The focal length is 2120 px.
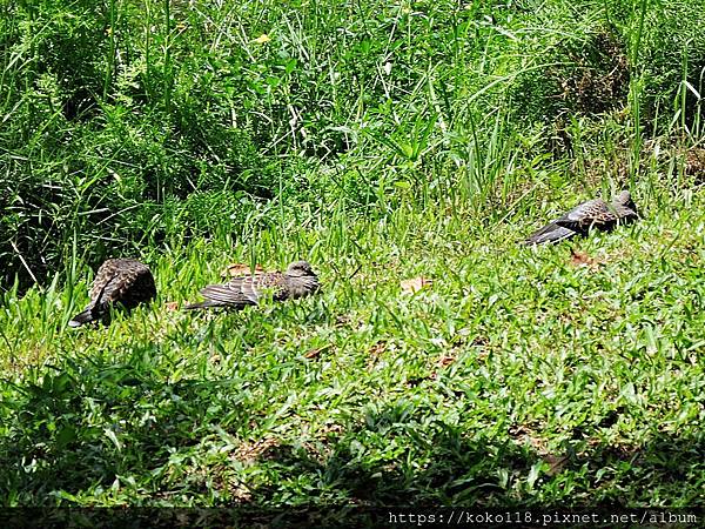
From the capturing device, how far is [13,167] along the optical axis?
13.1 m

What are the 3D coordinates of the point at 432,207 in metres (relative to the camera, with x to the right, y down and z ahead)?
(0.51, -0.36, 13.51)

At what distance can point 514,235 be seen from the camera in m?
12.8

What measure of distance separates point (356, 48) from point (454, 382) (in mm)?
7740

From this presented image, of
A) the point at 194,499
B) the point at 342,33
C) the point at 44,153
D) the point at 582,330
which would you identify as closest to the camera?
the point at 194,499

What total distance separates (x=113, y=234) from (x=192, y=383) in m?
4.41

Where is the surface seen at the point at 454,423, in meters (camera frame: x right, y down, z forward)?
(0.41, 0.64, 8.52)

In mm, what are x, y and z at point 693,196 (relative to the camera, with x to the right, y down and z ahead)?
(2131, -422, 13219)

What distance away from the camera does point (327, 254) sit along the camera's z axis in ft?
42.1

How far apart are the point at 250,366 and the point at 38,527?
219 cm

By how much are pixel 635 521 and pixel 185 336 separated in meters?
3.55

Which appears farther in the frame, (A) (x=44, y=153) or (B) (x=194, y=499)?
(A) (x=44, y=153)

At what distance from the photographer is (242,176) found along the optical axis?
48.3 ft

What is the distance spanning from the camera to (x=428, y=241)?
12.8m

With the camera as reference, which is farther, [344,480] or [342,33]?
[342,33]

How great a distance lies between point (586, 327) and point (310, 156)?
6.06 meters

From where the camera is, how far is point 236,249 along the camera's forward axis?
13.4 metres

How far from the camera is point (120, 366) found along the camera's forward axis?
9.50 metres

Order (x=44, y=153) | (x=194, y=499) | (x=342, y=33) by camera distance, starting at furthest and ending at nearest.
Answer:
1. (x=342, y=33)
2. (x=44, y=153)
3. (x=194, y=499)

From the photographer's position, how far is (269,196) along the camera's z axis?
15195 millimetres

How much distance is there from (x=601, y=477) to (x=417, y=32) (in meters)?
9.59

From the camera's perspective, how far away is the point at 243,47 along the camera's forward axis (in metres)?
16.9
